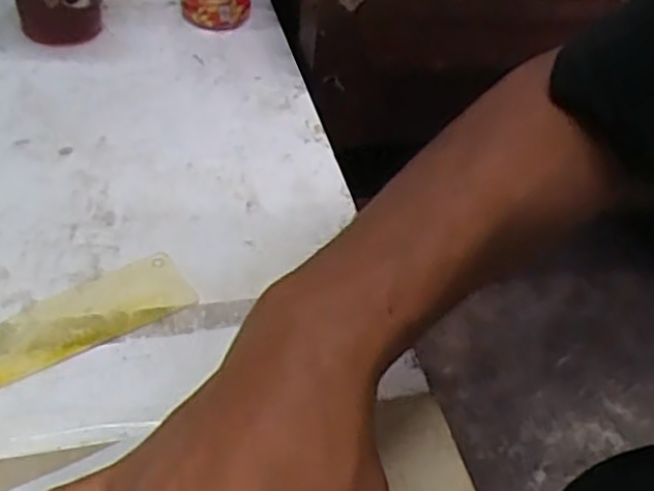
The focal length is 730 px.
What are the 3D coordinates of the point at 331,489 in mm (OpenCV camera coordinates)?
(1, 76, 229)

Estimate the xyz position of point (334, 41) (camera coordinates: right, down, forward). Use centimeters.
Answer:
(0.5, -14.5, 52.4)

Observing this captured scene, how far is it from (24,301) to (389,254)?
20.1cm

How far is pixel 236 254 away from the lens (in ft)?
1.336

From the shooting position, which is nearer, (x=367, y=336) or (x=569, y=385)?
(x=367, y=336)

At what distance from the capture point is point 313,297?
252 mm

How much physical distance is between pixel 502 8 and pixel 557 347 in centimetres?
96.2

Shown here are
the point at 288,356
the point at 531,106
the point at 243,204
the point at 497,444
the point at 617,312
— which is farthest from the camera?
the point at 617,312

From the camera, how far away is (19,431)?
31.4cm

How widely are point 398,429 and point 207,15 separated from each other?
0.410 meters

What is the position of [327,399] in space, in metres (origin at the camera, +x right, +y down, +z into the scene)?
(0.000, 0.048, 0.232)

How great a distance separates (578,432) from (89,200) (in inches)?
39.50

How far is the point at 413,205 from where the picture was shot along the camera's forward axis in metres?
0.297

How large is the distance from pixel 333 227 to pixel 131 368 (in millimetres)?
143

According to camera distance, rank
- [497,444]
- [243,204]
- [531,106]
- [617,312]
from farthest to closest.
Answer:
1. [617,312]
2. [497,444]
3. [243,204]
4. [531,106]

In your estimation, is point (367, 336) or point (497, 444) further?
point (497, 444)

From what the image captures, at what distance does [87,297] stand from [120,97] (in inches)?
7.90

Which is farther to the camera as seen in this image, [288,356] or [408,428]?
[408,428]

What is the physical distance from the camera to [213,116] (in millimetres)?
514

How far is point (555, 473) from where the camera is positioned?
44.50 inches

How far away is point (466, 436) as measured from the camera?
1165 millimetres

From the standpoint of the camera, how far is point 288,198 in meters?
0.446

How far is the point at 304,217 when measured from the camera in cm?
43.0
